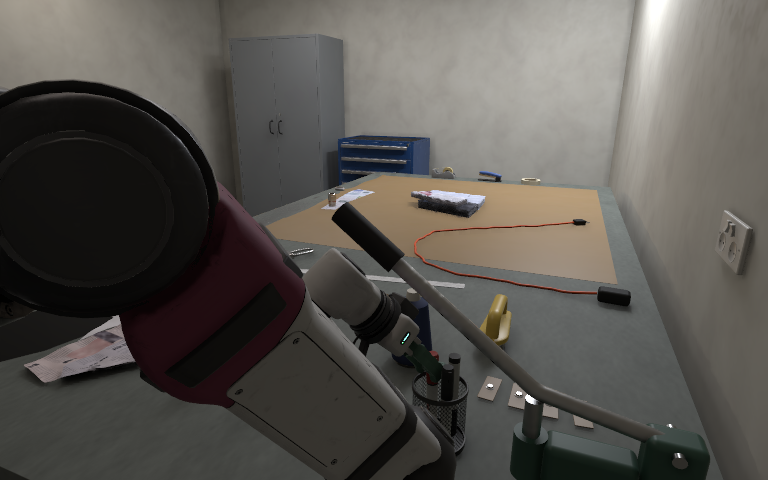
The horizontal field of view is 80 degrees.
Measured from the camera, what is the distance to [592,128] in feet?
11.70

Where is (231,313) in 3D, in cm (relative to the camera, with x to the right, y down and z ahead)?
(-7.1, 3.4, 21.3)

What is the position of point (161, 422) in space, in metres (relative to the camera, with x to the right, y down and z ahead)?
(-0.354, 0.291, 0.730)

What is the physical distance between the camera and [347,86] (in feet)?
13.85

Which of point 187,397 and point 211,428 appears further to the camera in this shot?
point 211,428

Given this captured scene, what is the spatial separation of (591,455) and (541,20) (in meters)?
3.72

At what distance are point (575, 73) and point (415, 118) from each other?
132.5cm

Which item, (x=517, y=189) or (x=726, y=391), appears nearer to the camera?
(x=726, y=391)

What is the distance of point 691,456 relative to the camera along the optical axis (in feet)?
1.32

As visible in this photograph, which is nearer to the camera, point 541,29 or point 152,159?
point 152,159

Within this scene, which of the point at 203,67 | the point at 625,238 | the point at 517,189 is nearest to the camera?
the point at 625,238

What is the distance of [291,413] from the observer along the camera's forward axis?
256 mm

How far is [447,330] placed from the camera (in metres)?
1.02

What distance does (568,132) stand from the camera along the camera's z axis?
363.6 centimetres

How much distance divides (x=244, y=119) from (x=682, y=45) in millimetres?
3538

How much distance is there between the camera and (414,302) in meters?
0.86

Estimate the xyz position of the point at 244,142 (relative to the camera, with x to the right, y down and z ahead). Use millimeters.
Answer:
(-1298, -907, 4267)

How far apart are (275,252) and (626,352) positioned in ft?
3.04

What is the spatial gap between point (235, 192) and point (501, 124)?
9.536 ft

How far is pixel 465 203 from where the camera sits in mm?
2114

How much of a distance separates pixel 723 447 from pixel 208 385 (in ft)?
3.06

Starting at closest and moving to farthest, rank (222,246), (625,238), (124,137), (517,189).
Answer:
(124,137) < (222,246) < (625,238) < (517,189)

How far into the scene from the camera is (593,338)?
993mm
